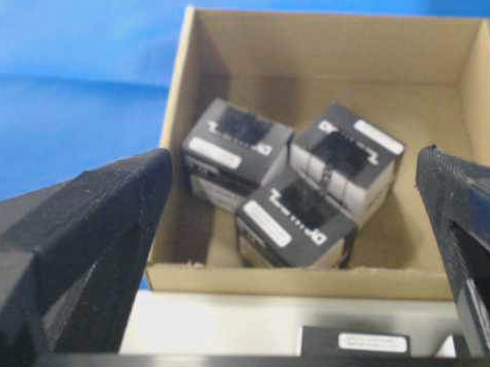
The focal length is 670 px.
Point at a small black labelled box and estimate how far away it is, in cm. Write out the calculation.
Pixel: (233, 150)
Endpoints: (214, 204), (251, 113)
Size in the image = √((251 - 214)² + (204 - 113)²) = 98 px
True size ≈ 6.6 cm
Distance = focal length × true size / size in the image = 670 × 6.6 / 98 = 45.1 cm
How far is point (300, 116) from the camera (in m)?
0.51
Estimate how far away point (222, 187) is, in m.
0.43
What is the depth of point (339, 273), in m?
0.36
